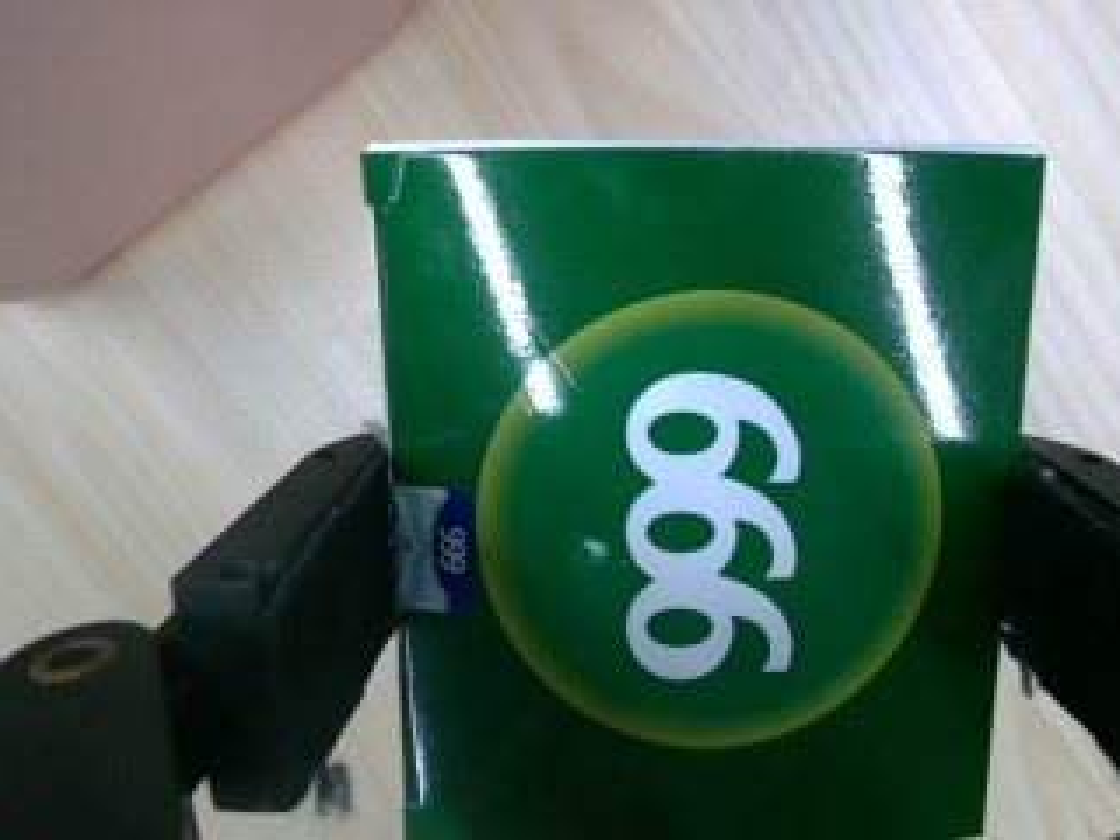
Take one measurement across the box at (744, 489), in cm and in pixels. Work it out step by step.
Actual size ≈ 6.8 cm
Endpoints: (400, 489), (999, 489)
Apparent size = 999 − 400 = 599 px
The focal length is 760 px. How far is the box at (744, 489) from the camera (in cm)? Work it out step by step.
Depth = focal length × actual size ÷ apparent size = 760 × 6.8 ÷ 599 = 8.6 cm
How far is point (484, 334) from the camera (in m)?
0.084
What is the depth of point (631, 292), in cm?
8.2
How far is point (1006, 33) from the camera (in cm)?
20.8
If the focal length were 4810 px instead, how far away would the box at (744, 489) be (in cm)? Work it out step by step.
Depth = focal length × actual size ÷ apparent size = 4810 × 6.8 ÷ 599 = 54.6 cm
